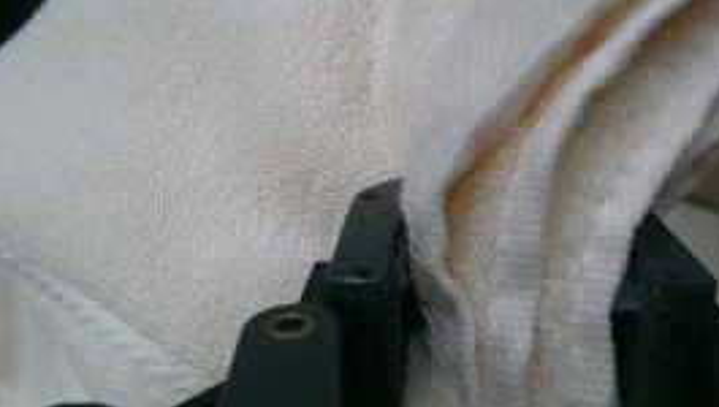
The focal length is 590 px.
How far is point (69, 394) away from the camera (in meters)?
0.121

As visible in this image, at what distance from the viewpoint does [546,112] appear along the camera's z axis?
0.245 ft

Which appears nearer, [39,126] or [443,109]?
[443,109]

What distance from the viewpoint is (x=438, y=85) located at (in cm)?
8.7

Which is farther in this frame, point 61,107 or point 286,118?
point 61,107

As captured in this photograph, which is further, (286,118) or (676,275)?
(286,118)

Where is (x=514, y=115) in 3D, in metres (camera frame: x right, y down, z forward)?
(0.021, -0.012, 0.078)

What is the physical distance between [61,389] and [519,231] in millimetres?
97

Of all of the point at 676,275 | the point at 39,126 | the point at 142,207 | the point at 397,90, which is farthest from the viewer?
the point at 39,126

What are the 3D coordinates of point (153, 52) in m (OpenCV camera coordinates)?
(-0.042, -0.031, 0.128)

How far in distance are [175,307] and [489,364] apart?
2.30 inches

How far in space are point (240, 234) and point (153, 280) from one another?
0.73 inches

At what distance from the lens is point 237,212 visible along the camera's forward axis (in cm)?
10.4

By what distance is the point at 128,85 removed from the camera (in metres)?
0.128

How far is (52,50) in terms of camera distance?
145 millimetres

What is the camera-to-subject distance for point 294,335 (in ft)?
0.215

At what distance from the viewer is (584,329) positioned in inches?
2.73

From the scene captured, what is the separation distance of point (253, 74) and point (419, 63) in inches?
1.31

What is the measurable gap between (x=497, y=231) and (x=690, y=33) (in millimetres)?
38

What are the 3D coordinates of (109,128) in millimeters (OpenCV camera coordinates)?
(-49, -15, 125)

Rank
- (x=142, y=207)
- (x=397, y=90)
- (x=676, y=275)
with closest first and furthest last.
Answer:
1. (x=676, y=275)
2. (x=397, y=90)
3. (x=142, y=207)

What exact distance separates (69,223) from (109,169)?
0.012 meters

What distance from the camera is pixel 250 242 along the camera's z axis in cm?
10.2
